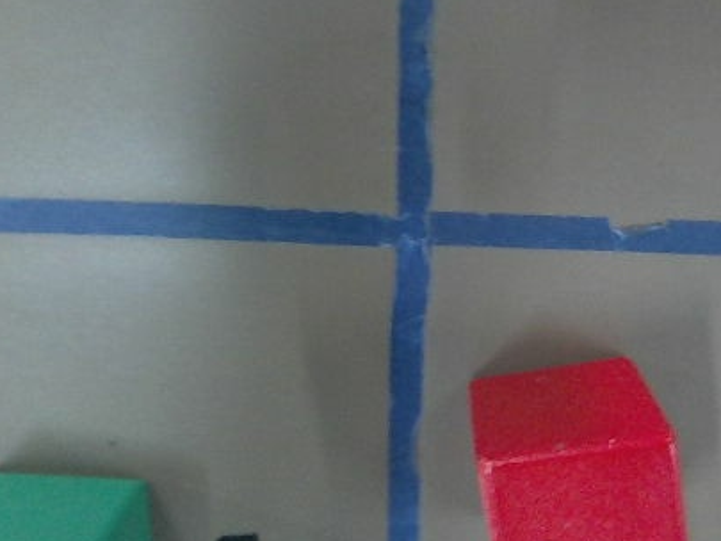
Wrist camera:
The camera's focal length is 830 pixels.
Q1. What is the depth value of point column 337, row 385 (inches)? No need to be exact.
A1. It's about 10 inches away.

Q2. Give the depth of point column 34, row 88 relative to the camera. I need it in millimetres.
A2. Somewhere near 238 millimetres.

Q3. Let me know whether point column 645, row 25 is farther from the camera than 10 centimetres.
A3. Yes.

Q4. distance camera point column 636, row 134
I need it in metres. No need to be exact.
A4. Approximately 0.22 metres.

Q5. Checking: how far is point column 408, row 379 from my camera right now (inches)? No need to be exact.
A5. I'd say 10 inches.

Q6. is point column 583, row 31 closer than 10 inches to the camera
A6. Yes.

